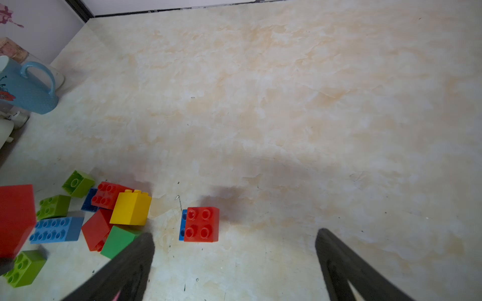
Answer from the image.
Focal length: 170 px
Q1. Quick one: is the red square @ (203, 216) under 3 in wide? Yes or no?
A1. Yes.

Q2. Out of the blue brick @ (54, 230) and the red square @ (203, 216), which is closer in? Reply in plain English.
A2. The nearer one is the red square.

